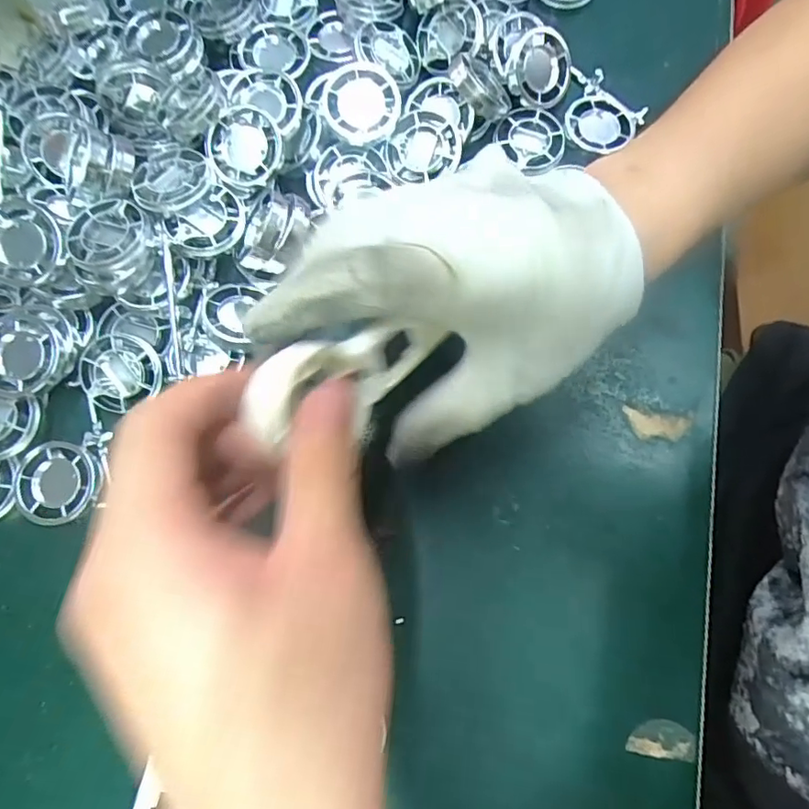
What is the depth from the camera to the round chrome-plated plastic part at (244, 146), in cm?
28.5
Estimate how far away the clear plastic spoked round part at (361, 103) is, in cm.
28.4
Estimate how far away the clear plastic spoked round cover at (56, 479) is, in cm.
26.5
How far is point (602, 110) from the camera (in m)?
0.310
